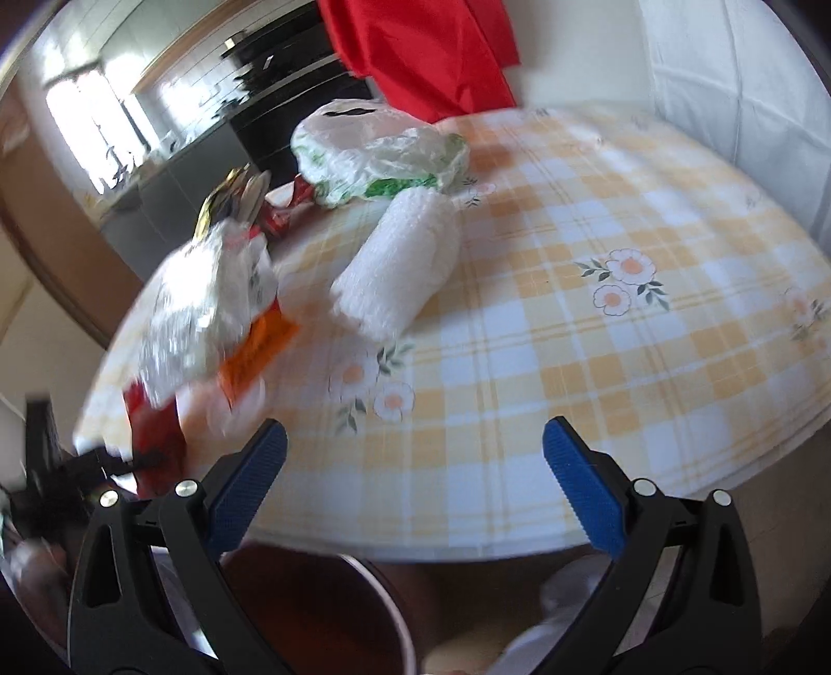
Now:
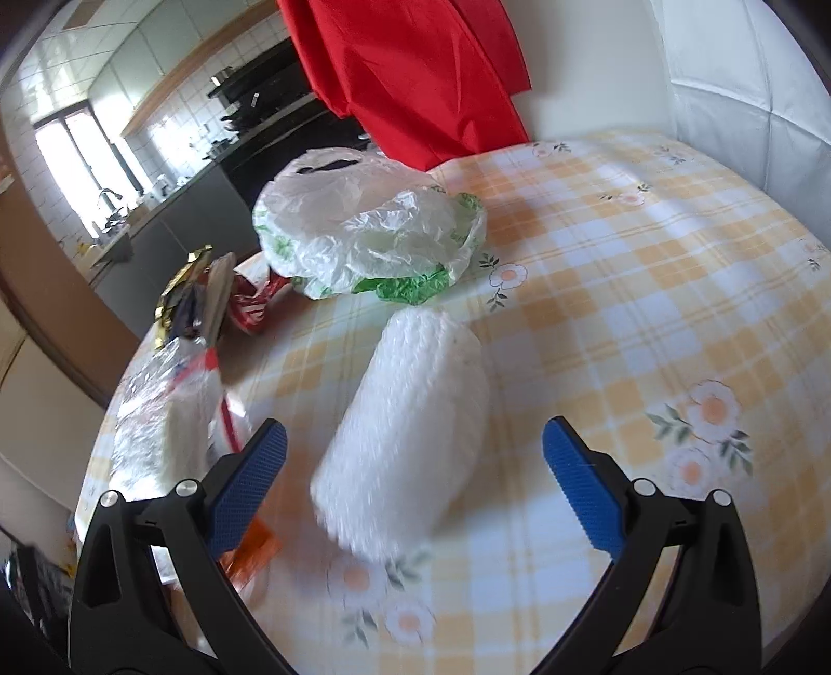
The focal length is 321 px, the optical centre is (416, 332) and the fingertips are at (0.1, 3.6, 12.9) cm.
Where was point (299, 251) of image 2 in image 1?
[331, 159]
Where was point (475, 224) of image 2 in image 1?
[460, 153]
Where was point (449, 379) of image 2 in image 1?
[434, 221]
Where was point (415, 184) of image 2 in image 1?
[418, 125]
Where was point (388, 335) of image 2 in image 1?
[394, 202]
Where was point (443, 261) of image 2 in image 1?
[434, 173]
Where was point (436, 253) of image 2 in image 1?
[429, 168]
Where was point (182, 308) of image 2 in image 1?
[221, 210]
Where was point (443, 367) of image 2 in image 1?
[428, 212]
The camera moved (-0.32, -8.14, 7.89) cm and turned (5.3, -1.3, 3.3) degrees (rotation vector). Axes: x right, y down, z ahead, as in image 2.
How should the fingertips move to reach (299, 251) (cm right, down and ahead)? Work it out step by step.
Same point in image 1: (331, 159)
Lens distortion: too large to triangulate
Depth by eye ≈ 21.2 cm
Right of the camera ≈ -8.3 cm
Down from the camera ≈ -5.8 cm
Offset = (right, down, depth) - fingertips = (-8.3, -5.8, 21.2) - (0.1, 3.6, 12.9) = (-8.4, -9.4, 8.3) cm
If I closed now, would that point be between the fingertips? no
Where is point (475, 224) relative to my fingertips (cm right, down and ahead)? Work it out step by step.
Same point in image 1: (460, 153)
Lens distortion: too large to triangulate
Depth by eye ≈ 24.2 cm
Right of the camera ≈ 4.7 cm
Down from the camera ≈ -8.6 cm
Offset = (right, down, depth) - fingertips = (4.7, -8.6, 24.2) - (0.1, 3.6, 12.9) = (4.6, -12.2, 11.3) cm
If I closed now, would that point be between the fingertips? no
